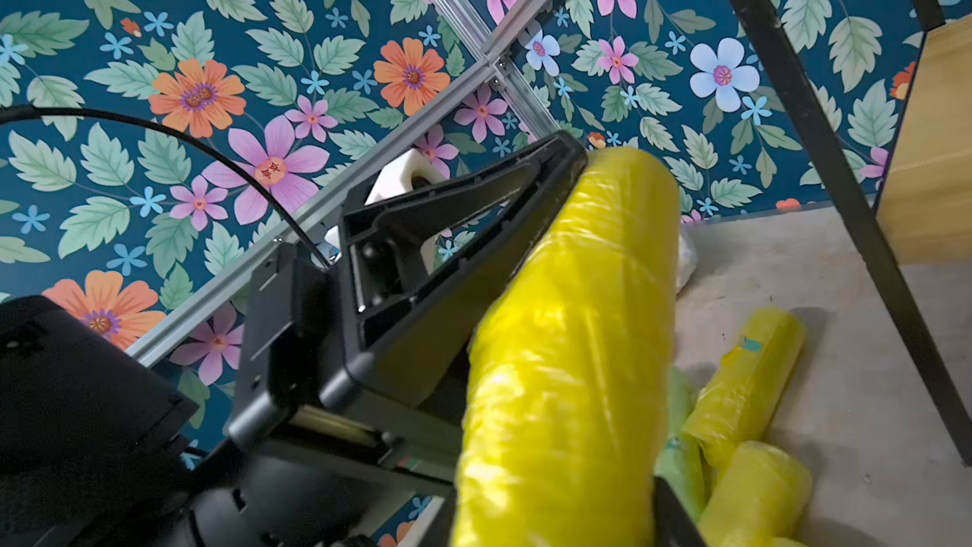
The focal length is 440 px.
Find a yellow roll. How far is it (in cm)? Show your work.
Location: (740, 395)
Opposite edges: (708, 462), (783, 312)
Size in pixels = √((783 - 708)² + (462 - 312)²) = 168 px
Real size ≈ 13.9 cm
Depth = focal length × real size / size in pixels = 440 × 13.9 / 168 = 36.4 cm
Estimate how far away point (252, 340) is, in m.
0.100
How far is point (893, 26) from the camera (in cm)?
40.9
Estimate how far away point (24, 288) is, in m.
0.513
